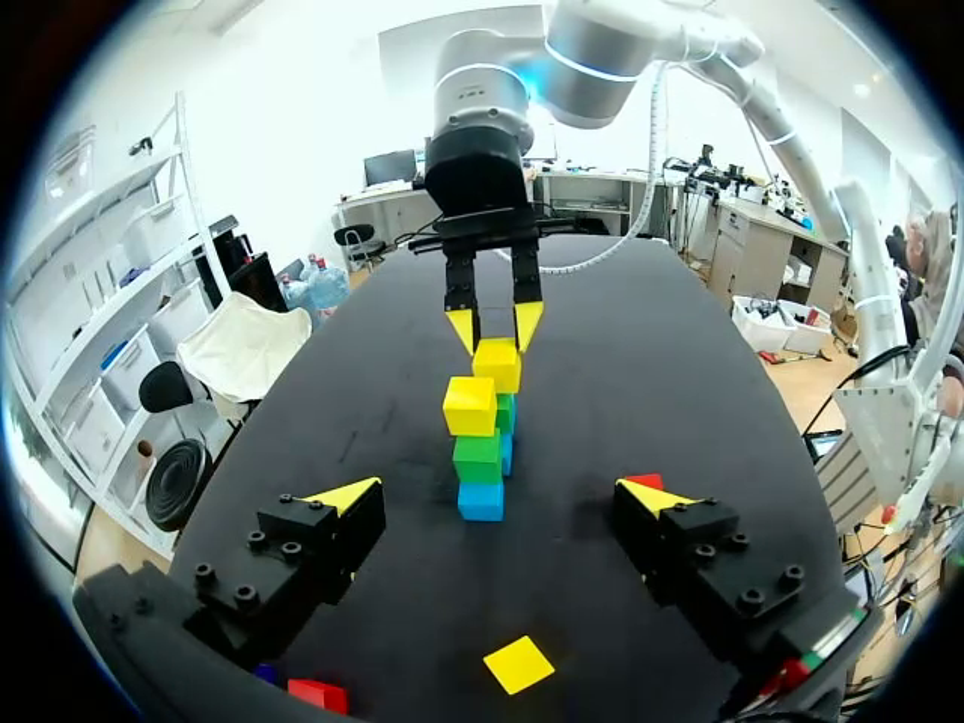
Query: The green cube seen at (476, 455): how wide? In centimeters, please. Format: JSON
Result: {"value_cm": 3}
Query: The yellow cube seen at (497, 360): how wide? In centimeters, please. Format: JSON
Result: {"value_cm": 3}
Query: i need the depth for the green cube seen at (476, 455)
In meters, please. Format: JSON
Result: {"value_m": 0.21}
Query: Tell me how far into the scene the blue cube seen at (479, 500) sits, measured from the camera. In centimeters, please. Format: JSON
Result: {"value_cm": 21}
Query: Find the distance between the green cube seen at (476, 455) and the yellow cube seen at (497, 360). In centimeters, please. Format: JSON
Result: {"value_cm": 7}
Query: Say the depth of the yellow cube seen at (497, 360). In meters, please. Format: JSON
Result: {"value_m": 0.23}
